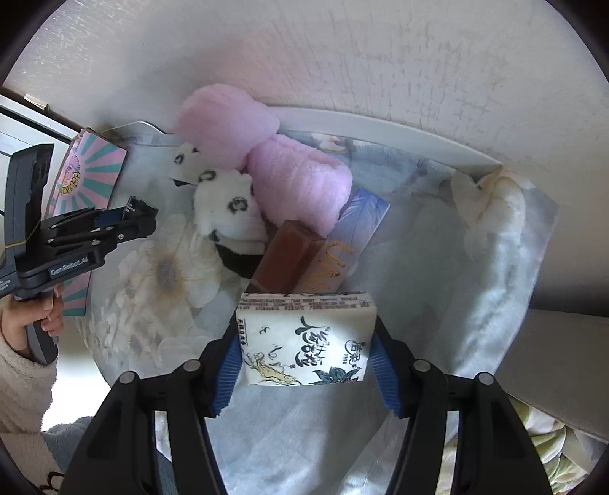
From the camera, how far is the point at 138,342? I need it in millimetres. Roughly is fine. -> around 197 millimetres
Depth comparison between the point at 156,206 and the point at 394,344: which is farther? -> the point at 156,206
I need to know which of the point at 272,409 and the point at 285,322 is farther from the camera. -> the point at 272,409
What's the depth to the point at 253,374? I need it in millimetres. Roughly is fine. -> around 92 millimetres
Give the depth of the point at 437,162 relative to the camera. I need it in millimetres. Roughly is fine. -> around 129 millimetres
